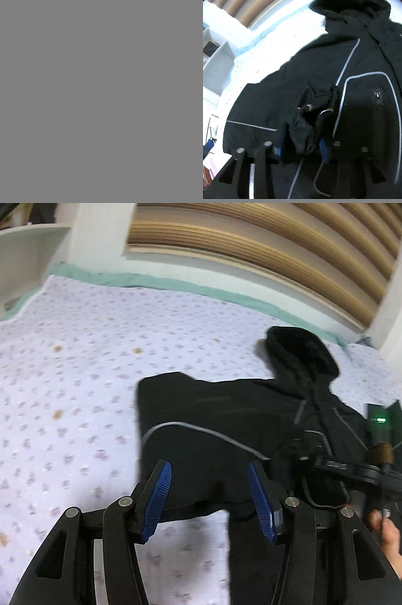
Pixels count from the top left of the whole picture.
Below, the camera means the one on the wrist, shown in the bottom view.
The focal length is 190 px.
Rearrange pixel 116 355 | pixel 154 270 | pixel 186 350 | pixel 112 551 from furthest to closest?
1. pixel 154 270
2. pixel 186 350
3. pixel 116 355
4. pixel 112 551

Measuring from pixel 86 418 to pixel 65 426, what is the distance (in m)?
0.037

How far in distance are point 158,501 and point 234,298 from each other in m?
0.843

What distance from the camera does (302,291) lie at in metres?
0.701

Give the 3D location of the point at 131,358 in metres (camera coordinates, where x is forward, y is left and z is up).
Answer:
(0.373, 0.147, 0.097)

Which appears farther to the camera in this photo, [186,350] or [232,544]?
[186,350]

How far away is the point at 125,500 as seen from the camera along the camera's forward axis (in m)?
0.073

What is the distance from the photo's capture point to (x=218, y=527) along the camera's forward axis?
19.4 cm

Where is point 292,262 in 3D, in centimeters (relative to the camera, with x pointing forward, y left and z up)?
(60.3, -38.9, 64.2)

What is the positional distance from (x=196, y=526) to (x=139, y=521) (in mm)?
159

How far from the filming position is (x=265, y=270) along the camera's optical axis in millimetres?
652

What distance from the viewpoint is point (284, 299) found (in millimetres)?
769

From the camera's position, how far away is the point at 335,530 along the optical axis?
0.051 meters

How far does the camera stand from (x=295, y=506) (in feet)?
0.220

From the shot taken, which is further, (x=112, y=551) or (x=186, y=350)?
(x=186, y=350)

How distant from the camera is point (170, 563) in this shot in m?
0.152

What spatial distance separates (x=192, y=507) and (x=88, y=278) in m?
0.892

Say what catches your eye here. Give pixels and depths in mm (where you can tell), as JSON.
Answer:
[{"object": "hood", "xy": [302, 357], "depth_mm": 528}, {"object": "black jacket", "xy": [215, 426]}, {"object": "bed", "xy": [60, 388], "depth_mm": 276}]
